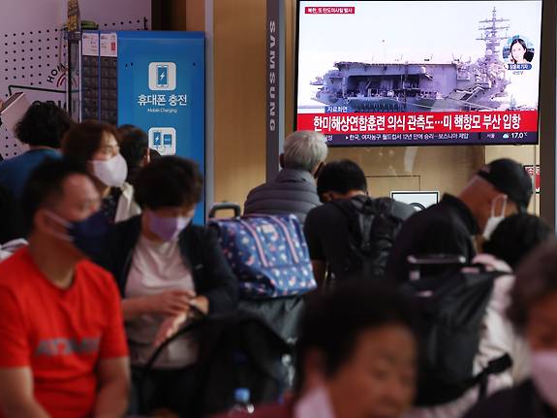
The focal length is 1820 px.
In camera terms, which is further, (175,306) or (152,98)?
(152,98)

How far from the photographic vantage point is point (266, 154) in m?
13.1

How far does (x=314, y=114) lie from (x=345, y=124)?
9.9 inches

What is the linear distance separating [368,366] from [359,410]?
83 millimetres

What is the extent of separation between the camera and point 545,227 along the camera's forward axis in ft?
19.4

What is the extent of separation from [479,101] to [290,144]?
396cm

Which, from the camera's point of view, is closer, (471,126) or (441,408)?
(441,408)

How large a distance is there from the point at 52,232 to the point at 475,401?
53.8 inches

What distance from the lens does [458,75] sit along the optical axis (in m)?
13.4

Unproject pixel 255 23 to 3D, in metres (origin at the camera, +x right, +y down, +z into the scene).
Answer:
(-0.18, -1.44, 14.10)

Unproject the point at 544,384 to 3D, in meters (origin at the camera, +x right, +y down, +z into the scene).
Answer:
(0.50, 0.33, 3.43)

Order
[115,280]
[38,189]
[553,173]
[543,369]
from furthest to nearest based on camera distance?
[553,173]
[115,280]
[38,189]
[543,369]

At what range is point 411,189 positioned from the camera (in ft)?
46.8

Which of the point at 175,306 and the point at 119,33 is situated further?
the point at 119,33

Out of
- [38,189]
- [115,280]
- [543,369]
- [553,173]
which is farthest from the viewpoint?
[553,173]

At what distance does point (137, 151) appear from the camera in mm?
8743

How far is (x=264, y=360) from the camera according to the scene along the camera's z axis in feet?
17.6

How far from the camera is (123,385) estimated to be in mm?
5142

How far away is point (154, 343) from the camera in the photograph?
5.99 metres

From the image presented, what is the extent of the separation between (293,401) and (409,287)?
1.96 metres

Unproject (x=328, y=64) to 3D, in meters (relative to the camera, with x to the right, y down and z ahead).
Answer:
(0.37, -1.06, 13.27)

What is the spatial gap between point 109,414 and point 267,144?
8104mm

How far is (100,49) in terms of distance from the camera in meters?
14.0
